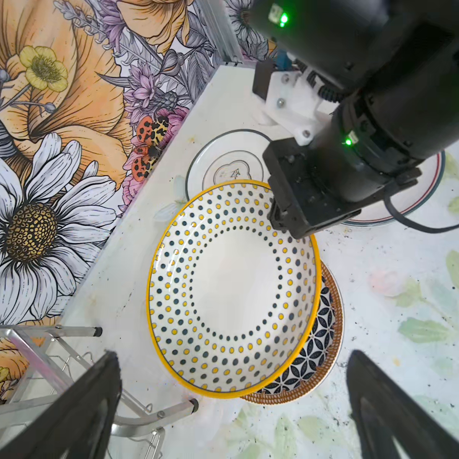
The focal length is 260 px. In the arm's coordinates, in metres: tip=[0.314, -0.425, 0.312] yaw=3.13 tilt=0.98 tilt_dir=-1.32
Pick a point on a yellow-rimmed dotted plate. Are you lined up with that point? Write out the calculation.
Yellow-rimmed dotted plate: pixel (234, 278)
Going straight down, the gripper lands at: (311, 363)
Offset right in the image ≈ -0.064 m
Offset up in the image ≈ 0.082 m
Image right, in the arm's axes = (cos(yaw), sin(yaw)) = (cos(3.13), sin(3.13)) = (-1.000, 0.012)
Image up, in the arm's axes = (-sin(yaw), cos(yaw)) = (-0.012, -1.000)
Move = offset right · image right + offset up · image up = -0.064 · (-1.000, 0.012) + 0.082 · (-0.012, -1.000) = (0.063, -0.083) m
Target = tip + move = (0.314, -0.425) + (0.063, -0.083) = (0.377, -0.508) m
Length of the move = √(0.063² + (-0.083)²) = 0.104 m
Lined up (within 0.02 m)? 0.104 ≥ 0.02, so no
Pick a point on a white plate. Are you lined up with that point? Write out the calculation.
White plate: pixel (229, 158)
Going straight down, the gripper lands at: (311, 363)
Offset right in the image ≈ -0.105 m
Offset up in the image ≈ 0.324 m
Image right, in the arm's axes = (cos(yaw), sin(yaw)) = (cos(3.13), sin(3.13)) = (-1.000, 0.012)
Image up, in the arm's axes = (-sin(yaw), cos(yaw)) = (-0.012, -1.000)
Move = offset right · image right + offset up · image up = -0.105 · (-1.000, 0.012) + 0.324 · (-0.012, -1.000) = (0.101, -0.325) m
Target = tip + move = (0.314, -0.425) + (0.101, -0.325) = (0.415, -0.750) m
Length of the move = √(0.101² + (-0.325)²) = 0.340 m
Lined up (within 0.02 m)? 0.340 ≥ 0.02, so no
